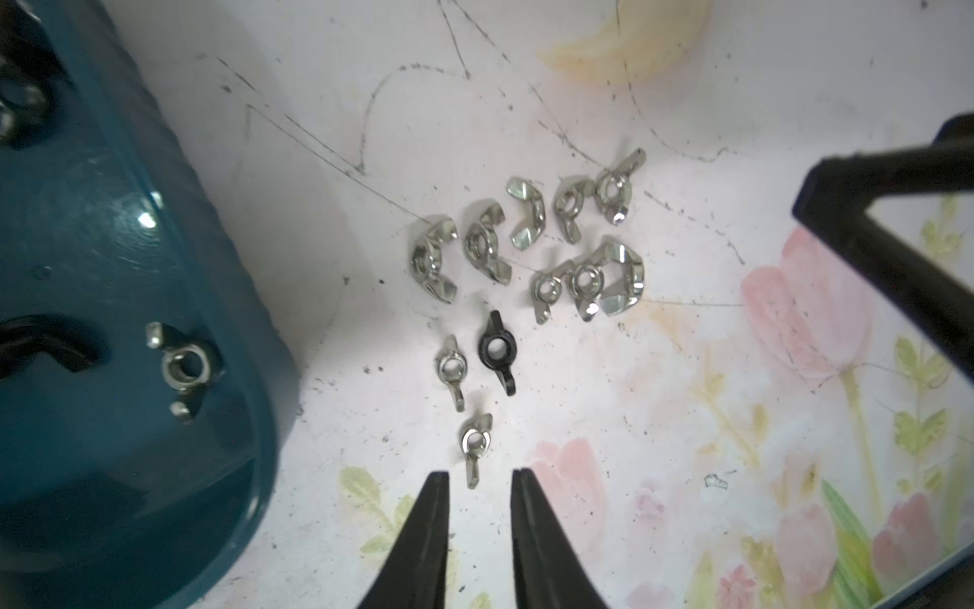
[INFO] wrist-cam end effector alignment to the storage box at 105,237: 16.1 cm to the left, 4.4 cm up
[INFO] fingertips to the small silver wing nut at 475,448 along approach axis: 6.5 cm
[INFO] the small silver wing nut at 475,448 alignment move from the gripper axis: 0.3 cm to the left, 5.9 cm down
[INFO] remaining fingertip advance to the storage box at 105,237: 7.9 cm
